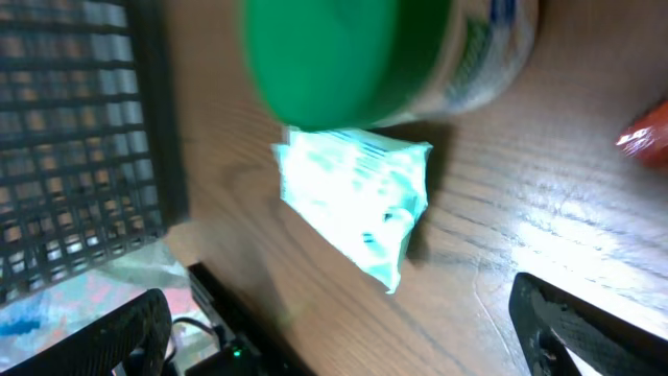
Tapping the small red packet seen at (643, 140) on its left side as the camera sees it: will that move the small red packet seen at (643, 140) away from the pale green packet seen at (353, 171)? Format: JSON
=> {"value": "yes"}
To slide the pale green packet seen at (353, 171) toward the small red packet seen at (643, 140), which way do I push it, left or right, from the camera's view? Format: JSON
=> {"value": "right"}
